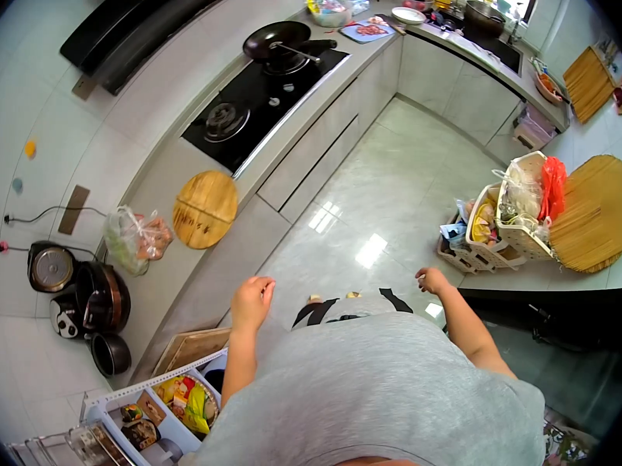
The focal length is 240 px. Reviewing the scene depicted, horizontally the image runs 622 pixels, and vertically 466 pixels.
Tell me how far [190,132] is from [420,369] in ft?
3.905

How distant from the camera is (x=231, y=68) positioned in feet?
3.124

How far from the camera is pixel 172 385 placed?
91.9cm

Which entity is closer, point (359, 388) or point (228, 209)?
point (359, 388)

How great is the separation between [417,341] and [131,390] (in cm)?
104.5

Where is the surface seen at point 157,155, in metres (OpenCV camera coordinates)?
(-0.741, -0.381, 0.944)

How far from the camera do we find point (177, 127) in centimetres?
94.1

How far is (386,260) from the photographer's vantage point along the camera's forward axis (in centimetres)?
146.2

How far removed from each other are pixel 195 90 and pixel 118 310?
1.086 meters

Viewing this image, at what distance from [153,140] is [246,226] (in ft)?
2.085

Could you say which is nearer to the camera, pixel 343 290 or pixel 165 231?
pixel 165 231

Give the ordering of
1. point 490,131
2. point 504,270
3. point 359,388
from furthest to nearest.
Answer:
1. point 490,131
2. point 504,270
3. point 359,388

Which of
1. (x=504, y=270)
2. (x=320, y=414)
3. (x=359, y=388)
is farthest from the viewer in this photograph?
(x=504, y=270)

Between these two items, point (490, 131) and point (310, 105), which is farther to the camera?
point (490, 131)

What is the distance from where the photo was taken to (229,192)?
820mm

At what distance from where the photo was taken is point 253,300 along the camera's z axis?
1.458ft

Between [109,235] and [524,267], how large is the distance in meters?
1.990

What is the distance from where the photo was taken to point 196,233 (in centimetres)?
80.8

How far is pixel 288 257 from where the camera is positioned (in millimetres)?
1606

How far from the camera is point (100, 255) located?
34.48 inches

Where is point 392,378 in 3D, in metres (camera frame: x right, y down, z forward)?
(0.085, 0.149, 0.202)

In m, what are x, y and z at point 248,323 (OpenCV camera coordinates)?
(-0.117, 0.174, 0.422)

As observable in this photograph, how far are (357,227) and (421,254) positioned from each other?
46.3cm
